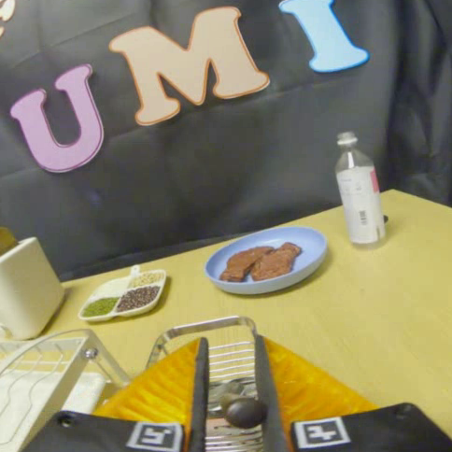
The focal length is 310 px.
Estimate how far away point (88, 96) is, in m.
0.712
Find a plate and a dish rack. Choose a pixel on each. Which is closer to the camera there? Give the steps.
Plate: pixel (304, 236), depth ≈ 52.0 cm
Dish rack: pixel (226, 374), depth ≈ 27.6 cm
Compare the depths: 27.6 < 52.0
Closer: dish rack
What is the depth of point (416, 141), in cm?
71.0
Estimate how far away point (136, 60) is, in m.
0.686
